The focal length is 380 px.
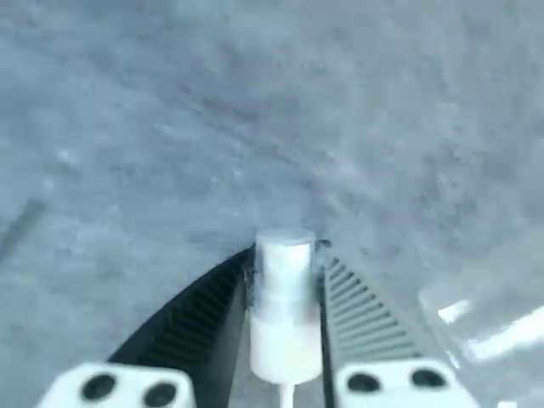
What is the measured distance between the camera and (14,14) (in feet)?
0.375

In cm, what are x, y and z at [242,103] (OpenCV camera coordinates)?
(-0.9, -3.0, 11.5)

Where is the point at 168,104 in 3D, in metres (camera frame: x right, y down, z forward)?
(-0.031, -0.030, 0.117)

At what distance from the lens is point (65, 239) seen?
128 millimetres

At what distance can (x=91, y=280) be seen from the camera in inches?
5.11

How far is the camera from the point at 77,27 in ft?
0.374

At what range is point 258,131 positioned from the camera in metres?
0.117

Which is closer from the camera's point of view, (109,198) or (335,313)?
(335,313)

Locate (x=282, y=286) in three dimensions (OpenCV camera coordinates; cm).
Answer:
(0.3, 2.5, 11.7)

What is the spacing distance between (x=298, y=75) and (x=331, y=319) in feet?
0.226

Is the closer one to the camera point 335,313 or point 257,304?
point 335,313

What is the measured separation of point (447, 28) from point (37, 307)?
15.7cm

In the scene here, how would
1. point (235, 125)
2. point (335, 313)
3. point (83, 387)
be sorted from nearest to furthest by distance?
point (83, 387), point (335, 313), point (235, 125)

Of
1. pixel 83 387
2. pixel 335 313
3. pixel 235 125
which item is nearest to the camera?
pixel 83 387

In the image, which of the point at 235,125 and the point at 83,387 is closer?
the point at 83,387

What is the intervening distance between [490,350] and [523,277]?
0.087 feet

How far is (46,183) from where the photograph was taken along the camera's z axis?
0.125m

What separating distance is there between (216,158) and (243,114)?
0.016 m

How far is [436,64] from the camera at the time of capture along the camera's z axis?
0.360 ft

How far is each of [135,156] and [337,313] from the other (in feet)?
0.252

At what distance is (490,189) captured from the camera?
0.380 ft

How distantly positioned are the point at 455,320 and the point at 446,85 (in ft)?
0.243

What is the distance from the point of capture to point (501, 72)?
4.29 inches
